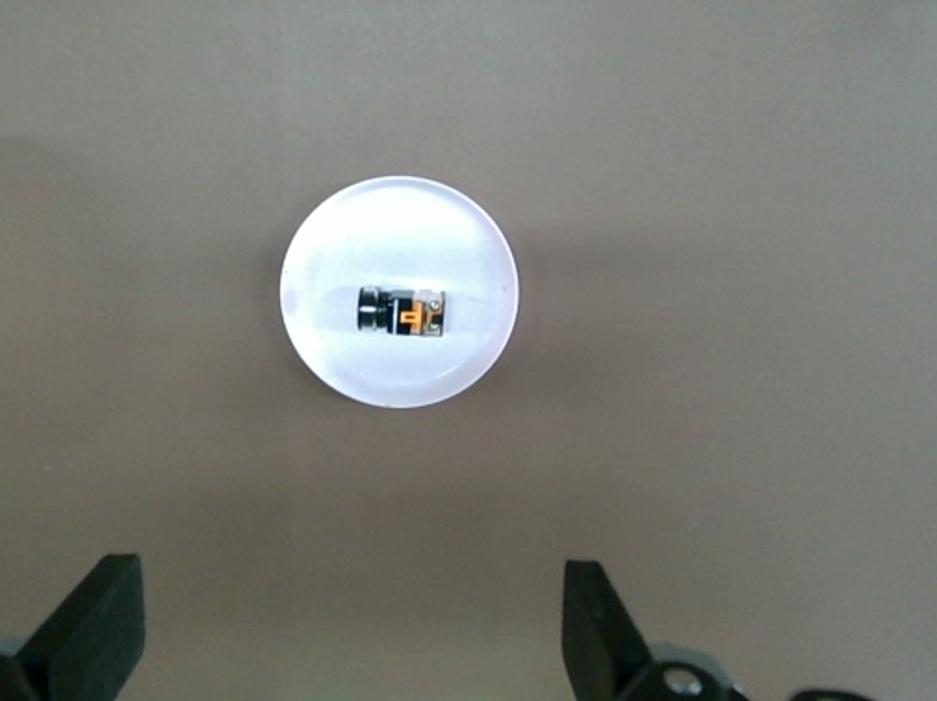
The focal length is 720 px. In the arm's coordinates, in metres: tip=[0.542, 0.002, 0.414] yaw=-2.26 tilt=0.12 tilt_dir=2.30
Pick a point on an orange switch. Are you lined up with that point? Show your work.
Orange switch: pixel (403, 312)
Spot straight below the gripper: (397, 269)
Error right in the picture ≈ 0.005 m
Error up in the picture ≈ -0.028 m
Picture right, in the arm's axes = (cos(yaw), sin(yaw)) = (cos(-2.26), sin(-2.26)) = (-0.636, -0.772)
Picture up, in the arm's axes = (-sin(yaw), cos(yaw)) = (0.772, -0.636)
Move = error right * picture right + error up * picture up = 0.005 * (-0.636, -0.772) + (-0.028) * (0.772, -0.636) = (-0.025, 0.014) m
New position = tip + move = (0.542, 0.002) + (-0.025, 0.014) = (0.517, 0.016) m
Distance to move = sqrt((-0.025)^2 + 0.014^2) = 0.029 m
Lined up (within 0.02 m)? 0.029 >= 0.02, so no
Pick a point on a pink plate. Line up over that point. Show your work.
Pink plate: pixel (320, 342)
Spot straight below the gripper: (397, 269)
Error right in the picture ≈ -0.063 m
Error up in the picture ≈ -0.059 m
Picture right, in the arm's axes = (cos(yaw), sin(yaw)) = (cos(-2.26), sin(-2.26)) = (-0.636, -0.772)
Picture up, in the arm's axes = (-sin(yaw), cos(yaw)) = (0.772, -0.636)
Move = error right * picture right + error up * picture up = -0.063 * (-0.636, -0.772) + (-0.059) * (0.772, -0.636) = (-0.005, 0.086) m
New position = tip + move = (0.542, 0.002) + (-0.005, 0.086) = (0.537, 0.088) m
Distance to move = sqrt((-0.005)^2 + 0.086^2) = 0.086 m
Already lined up (within 0.02 m)? 0.086 >= 0.02, so no
